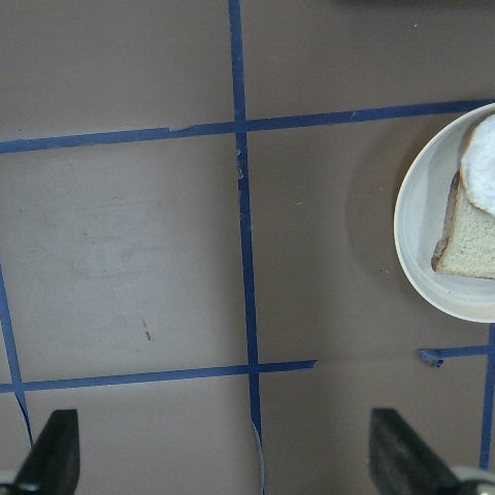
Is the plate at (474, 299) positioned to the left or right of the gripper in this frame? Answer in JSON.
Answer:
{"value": "right"}
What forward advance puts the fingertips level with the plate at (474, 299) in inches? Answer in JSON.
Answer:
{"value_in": 11.6}
